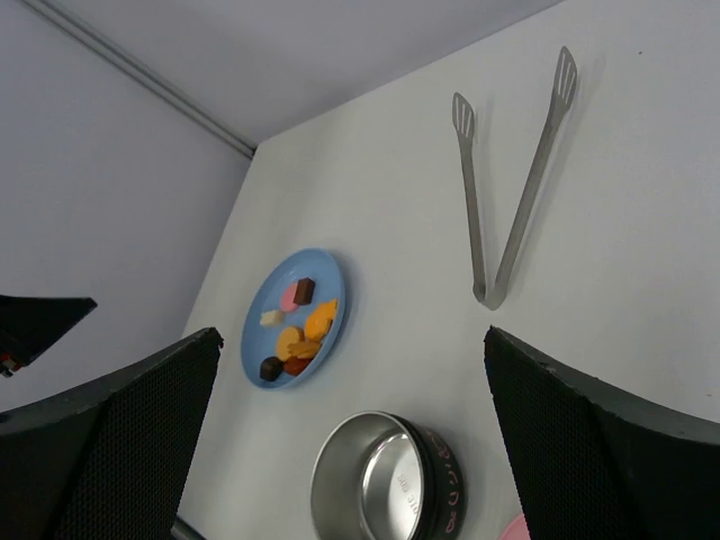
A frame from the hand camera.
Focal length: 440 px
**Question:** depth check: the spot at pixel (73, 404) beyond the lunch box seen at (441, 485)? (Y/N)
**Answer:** N

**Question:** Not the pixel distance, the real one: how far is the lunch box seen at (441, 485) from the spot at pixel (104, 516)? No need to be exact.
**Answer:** 0.29 m

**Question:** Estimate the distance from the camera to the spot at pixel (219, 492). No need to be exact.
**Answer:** 0.57 m

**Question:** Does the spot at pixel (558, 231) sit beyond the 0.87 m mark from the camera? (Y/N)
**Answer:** N

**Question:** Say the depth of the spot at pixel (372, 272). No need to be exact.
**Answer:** 0.54 m

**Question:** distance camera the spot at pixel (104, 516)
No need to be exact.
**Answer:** 0.08 m

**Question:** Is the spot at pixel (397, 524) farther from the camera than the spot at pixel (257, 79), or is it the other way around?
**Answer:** the spot at pixel (257, 79)

